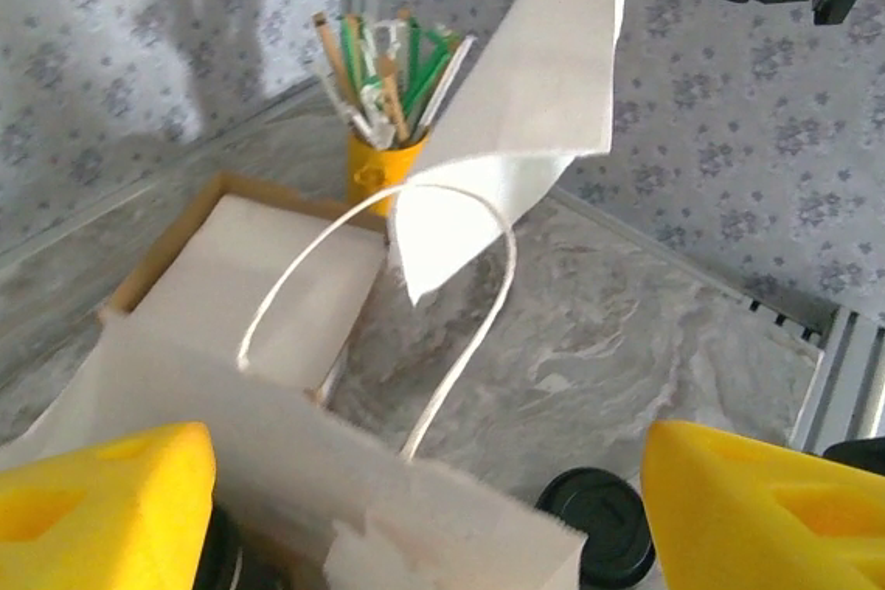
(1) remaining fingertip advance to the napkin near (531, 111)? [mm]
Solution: 157 mm
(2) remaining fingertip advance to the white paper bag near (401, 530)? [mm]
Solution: 114 mm
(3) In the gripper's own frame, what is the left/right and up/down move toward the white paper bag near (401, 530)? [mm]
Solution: Left by 10 mm, down by 162 mm
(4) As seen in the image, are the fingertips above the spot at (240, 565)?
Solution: Yes
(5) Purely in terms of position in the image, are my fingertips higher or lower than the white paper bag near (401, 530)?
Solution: Higher
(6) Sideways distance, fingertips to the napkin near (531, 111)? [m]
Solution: Right by 0.040 m
